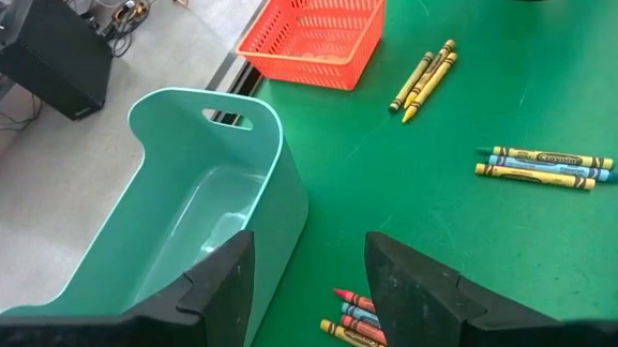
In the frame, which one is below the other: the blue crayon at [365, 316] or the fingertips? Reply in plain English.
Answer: In the frame, the blue crayon at [365, 316] is below the fingertips.
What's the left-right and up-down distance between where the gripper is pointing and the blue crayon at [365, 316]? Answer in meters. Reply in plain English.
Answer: To point right at the blue crayon at [365, 316], I need to shift 0.058m to the right and 0.137m down.
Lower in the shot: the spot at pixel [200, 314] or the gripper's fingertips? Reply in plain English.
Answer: In the shot, the spot at pixel [200, 314] appears lower than the gripper's fingertips.
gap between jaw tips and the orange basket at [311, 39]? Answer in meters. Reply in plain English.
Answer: The distance from the fingertips to the orange basket at [311, 39] is 0.404m.
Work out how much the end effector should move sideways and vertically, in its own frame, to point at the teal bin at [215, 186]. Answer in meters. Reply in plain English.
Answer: To center the teal bin at [215, 186] on the tool axis, the gripper moves 0.084m to the left and 0.083m down.
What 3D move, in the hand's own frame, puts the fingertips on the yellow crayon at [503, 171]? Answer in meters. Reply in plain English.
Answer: The fingertips will meet the yellow crayon at [503, 171] after a gripper-frame move of 0.175m to the right, 0.031m down and 0.175m forward.
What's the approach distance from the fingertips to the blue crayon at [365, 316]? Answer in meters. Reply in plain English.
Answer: In the pointing direction, the distance still to close between the jaws and the blue crayon at [365, 316] is 0.128m.
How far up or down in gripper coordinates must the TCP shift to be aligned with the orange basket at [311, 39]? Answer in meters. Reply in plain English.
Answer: The up/down offset of the orange basket at [311, 39] from the tool axis, in the gripper's frame, is 0.081m up.
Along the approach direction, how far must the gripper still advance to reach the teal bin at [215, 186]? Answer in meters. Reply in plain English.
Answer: Measured along the approach axis, the fingertips are short of the teal bin at [215, 186] by 0.278m.
